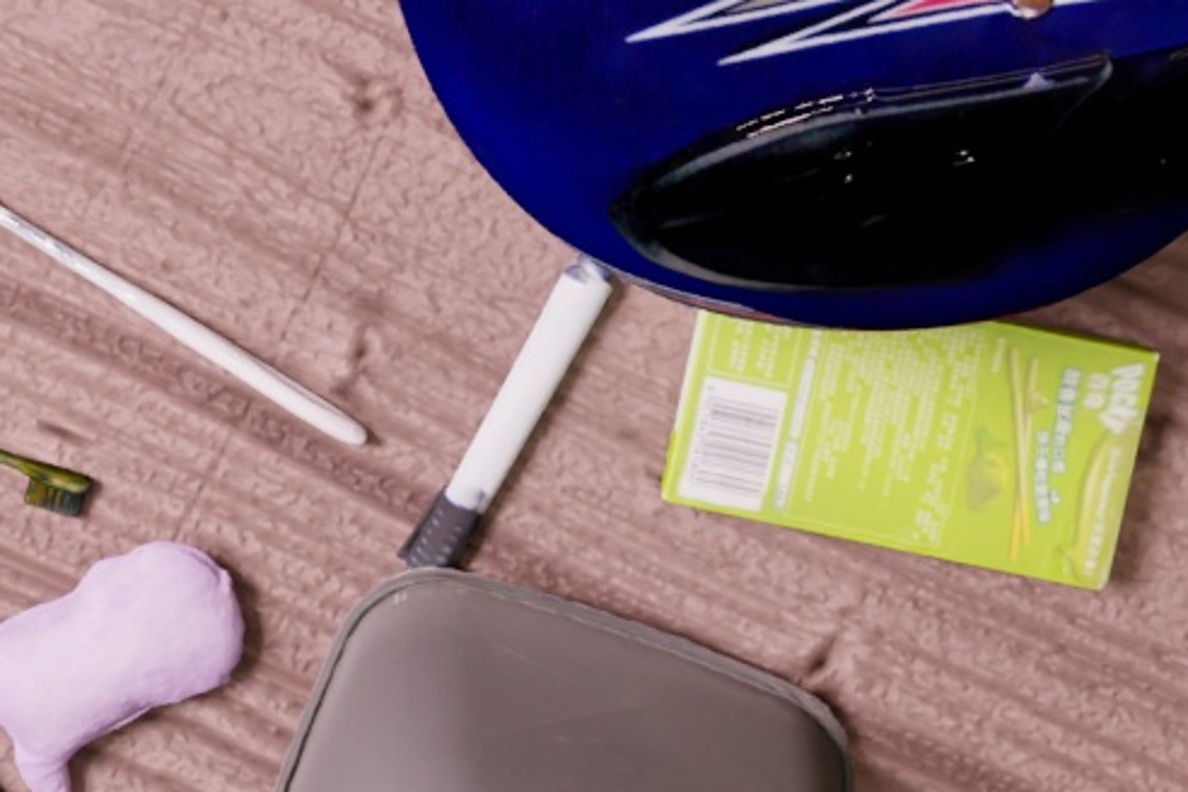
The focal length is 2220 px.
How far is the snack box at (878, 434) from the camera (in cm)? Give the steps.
Opposite edges: (683, 381), (1133, 472)
True span ≈ 15.9 cm
Apparent span = √((1133 - 683)² + (472 - 381)²) = 459 px
Depth = focal length · true span / apparent span = 2220 · 15.9 / 459 = 76.9 cm
